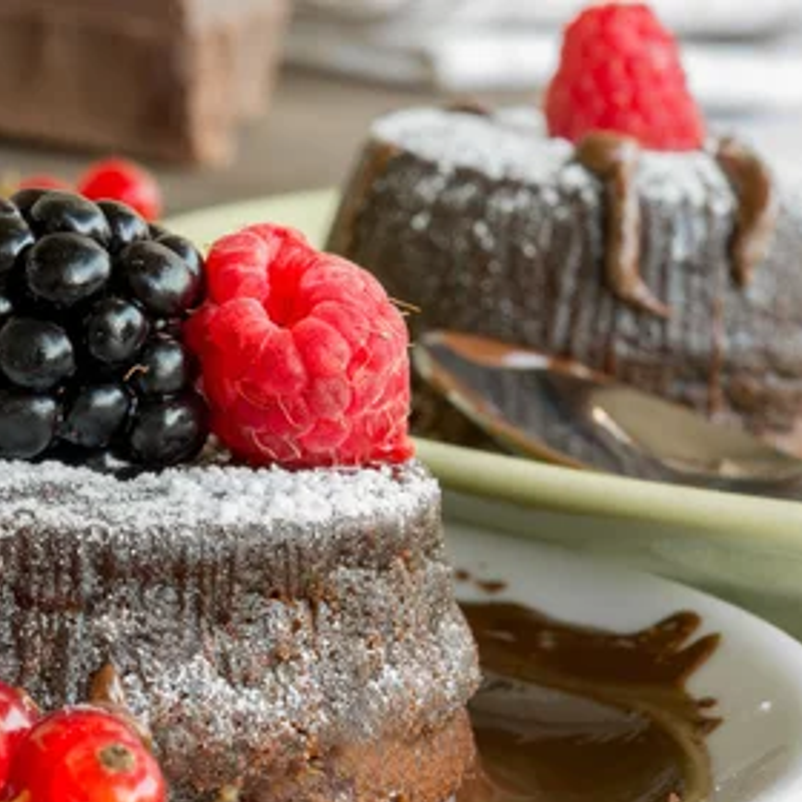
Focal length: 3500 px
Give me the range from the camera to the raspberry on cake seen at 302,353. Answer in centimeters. 31 cm
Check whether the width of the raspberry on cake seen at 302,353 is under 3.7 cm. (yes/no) yes
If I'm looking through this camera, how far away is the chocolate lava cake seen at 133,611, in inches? 12 in
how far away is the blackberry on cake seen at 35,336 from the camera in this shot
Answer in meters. 0.31 m
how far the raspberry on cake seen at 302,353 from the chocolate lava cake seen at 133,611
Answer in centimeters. 3 cm
